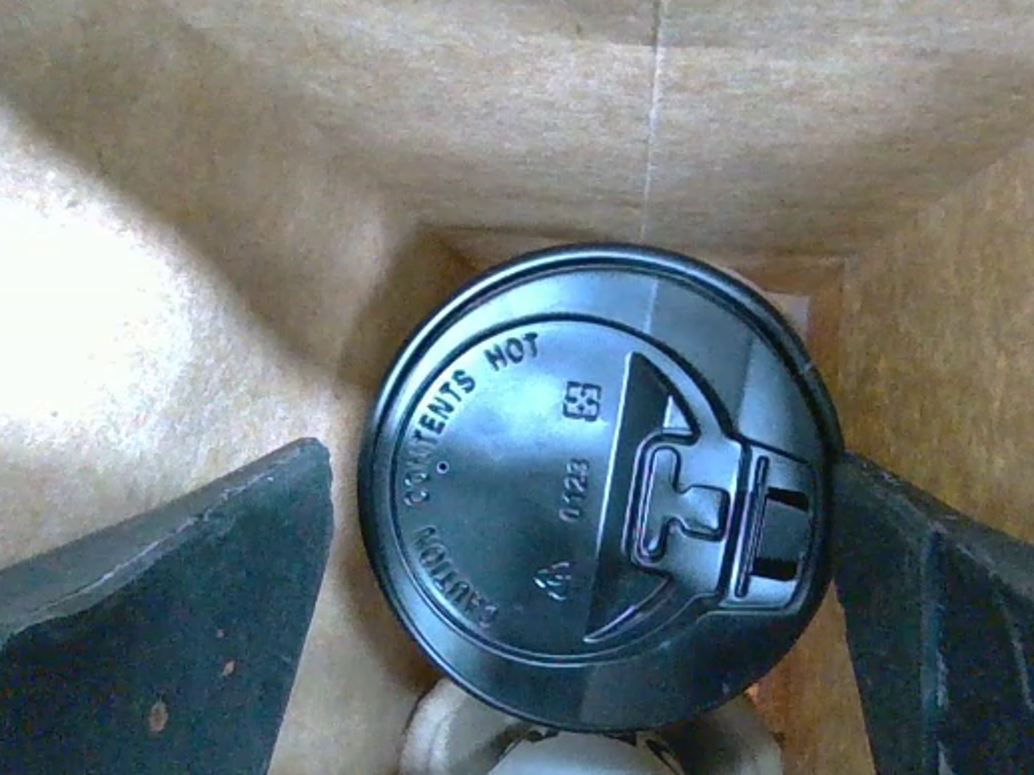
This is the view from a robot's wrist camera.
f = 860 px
The real-world width of the black plastic lid near 603,446 is close to 7.6 centimetres.
Seen from the camera, the black plastic lid near 603,446 lies at a depth of 13.6 centimetres.
